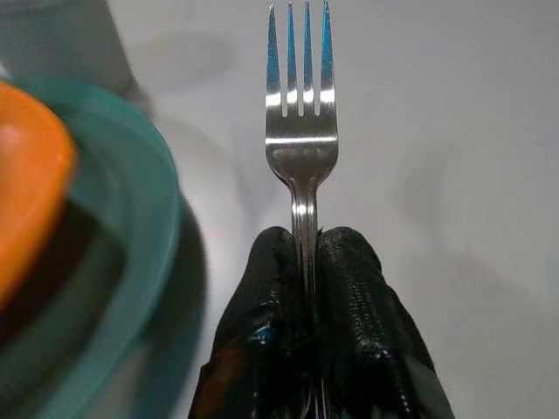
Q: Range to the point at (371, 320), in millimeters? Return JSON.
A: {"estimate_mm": 62}
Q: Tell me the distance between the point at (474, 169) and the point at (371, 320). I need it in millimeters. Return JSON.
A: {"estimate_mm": 150}
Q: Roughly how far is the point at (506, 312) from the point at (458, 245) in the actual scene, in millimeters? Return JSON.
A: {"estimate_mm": 31}
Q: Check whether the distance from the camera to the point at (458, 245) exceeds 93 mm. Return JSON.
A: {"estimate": true}
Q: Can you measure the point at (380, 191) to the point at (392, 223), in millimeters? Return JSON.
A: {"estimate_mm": 19}
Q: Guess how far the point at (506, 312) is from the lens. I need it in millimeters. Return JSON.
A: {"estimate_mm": 135}
